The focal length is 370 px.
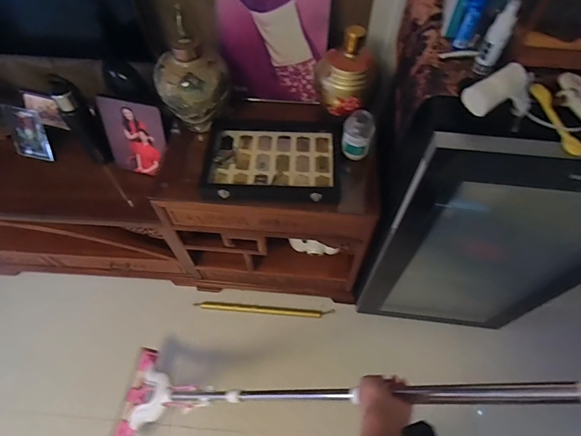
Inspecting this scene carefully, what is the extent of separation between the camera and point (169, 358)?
1223 mm

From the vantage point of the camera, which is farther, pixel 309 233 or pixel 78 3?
pixel 78 3

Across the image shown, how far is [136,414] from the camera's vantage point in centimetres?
99.9

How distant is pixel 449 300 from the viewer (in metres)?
1.155

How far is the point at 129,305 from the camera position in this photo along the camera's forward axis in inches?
52.55

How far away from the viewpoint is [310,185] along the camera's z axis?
0.933 m

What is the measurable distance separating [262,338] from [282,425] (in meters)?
0.289

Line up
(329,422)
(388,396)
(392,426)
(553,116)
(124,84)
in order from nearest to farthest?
(392,426) → (388,396) → (553,116) → (124,84) → (329,422)

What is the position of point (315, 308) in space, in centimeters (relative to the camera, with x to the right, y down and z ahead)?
(9.0, 32.7, 135.0)

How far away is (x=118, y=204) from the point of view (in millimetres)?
1135

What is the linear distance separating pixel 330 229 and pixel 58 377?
1038 mm

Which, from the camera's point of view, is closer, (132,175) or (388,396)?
(388,396)

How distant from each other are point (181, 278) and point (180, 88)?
2.415ft

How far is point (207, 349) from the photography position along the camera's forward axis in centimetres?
129.8

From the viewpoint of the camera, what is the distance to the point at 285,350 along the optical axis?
1.317m

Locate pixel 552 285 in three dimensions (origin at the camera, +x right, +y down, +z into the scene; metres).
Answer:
(0.681, 0.176, 0.964)

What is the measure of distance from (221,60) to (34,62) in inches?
29.01

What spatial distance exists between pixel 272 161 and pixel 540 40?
614mm

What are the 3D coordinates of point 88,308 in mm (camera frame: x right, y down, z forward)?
(-733, 327, 1347)

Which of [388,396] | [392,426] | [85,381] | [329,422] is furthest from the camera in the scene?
[85,381]

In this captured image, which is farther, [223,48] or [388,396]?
[223,48]

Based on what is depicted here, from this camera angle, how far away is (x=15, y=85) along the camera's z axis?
127.6cm

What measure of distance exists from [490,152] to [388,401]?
0.402 meters
